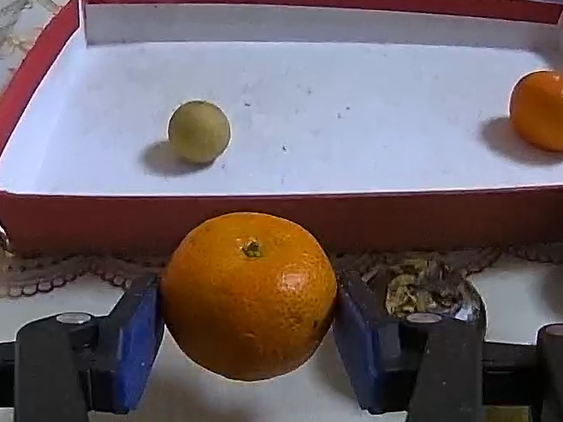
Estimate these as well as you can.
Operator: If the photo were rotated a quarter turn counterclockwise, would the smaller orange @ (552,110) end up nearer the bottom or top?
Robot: top
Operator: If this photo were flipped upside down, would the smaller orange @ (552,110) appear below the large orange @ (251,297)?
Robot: yes
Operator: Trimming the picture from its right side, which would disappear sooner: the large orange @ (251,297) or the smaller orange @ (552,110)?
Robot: the smaller orange
